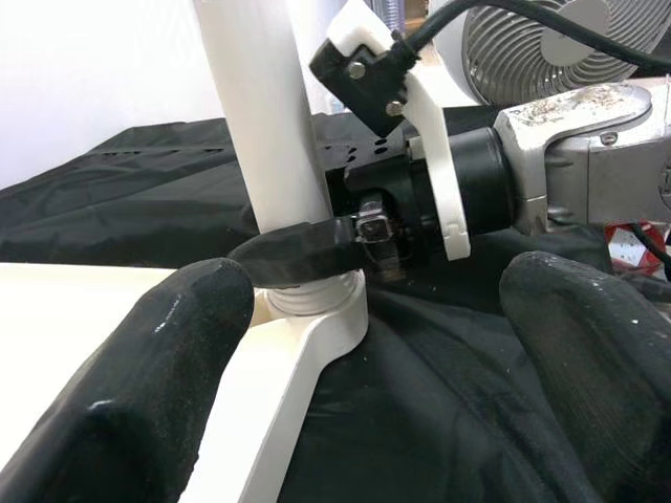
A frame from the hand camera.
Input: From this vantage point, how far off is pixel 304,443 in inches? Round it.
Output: 7 inches
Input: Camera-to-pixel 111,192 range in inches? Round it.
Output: 15 inches
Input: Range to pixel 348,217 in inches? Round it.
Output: 7 inches
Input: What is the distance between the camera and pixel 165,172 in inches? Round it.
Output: 15 inches
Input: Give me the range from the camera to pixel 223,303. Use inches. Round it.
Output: 3 inches
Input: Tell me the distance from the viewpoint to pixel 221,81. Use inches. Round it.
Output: 6 inches
